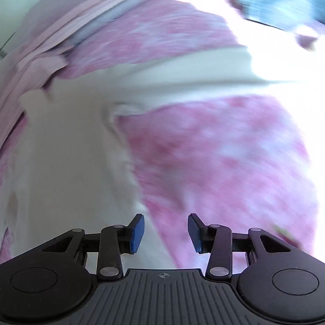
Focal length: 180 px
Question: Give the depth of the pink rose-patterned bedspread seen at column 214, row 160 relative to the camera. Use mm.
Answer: ~186 millimeters

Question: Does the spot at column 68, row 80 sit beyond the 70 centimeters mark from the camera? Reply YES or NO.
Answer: NO

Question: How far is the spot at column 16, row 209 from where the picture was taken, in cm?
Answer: ~29.2 centimeters

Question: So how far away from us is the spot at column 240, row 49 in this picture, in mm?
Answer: ~235 millimeters

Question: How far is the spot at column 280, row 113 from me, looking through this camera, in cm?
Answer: ~17.6 centimeters

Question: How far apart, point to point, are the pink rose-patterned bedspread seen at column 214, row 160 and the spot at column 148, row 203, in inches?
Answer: ~3.2 inches

